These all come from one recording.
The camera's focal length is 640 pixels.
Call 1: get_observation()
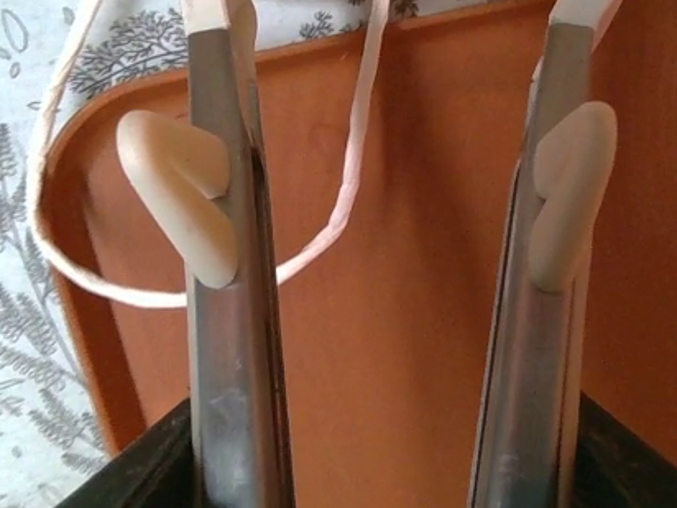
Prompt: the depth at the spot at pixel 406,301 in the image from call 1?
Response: 0.200 m from the camera.

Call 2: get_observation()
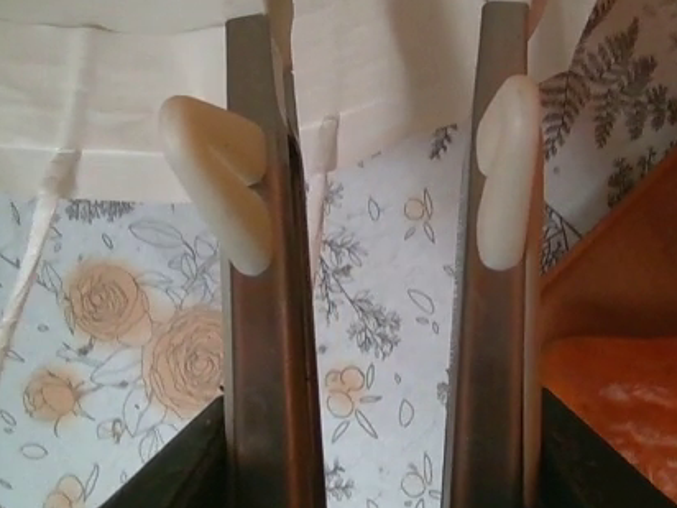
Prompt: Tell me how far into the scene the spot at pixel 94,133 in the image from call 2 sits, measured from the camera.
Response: The spot at pixel 94,133 in the image from call 2 sits about 0.220 m away.

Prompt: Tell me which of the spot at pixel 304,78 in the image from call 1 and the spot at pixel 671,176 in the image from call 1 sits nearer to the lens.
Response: The spot at pixel 304,78 in the image from call 1, it seems.

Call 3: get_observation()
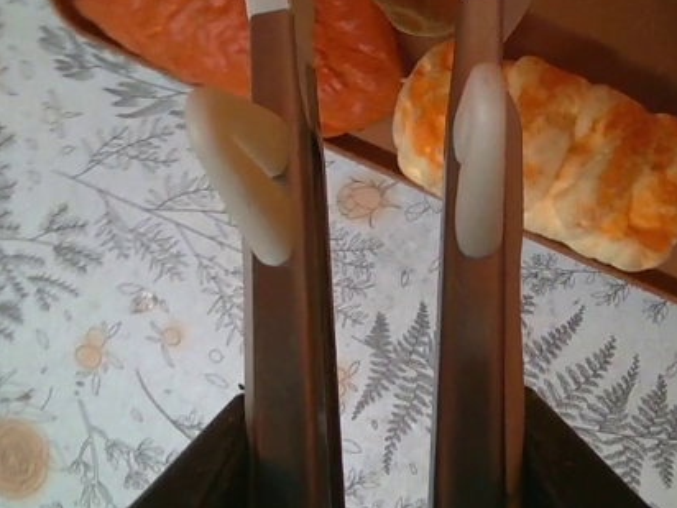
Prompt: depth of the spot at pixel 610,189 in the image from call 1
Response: Depth: 0.211 m.

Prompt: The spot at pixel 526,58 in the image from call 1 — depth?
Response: I'd estimate 0.197 m.

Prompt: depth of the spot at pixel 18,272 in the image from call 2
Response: About 0.239 m from the camera.

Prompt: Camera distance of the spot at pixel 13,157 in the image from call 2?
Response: It's roughly 0.224 m from the lens.

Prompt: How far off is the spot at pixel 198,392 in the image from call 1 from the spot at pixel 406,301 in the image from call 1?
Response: Estimated: 0.127 m.

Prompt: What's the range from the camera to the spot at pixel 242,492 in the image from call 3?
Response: Around 0.077 m.

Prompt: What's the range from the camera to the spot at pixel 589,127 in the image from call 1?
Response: The camera is 0.071 m from the spot at pixel 589,127 in the image from call 1.

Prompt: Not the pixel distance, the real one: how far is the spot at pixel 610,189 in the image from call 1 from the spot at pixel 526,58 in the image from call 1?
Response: Estimated: 0.053 m.

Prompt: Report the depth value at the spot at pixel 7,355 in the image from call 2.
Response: 0.239 m, roughly.

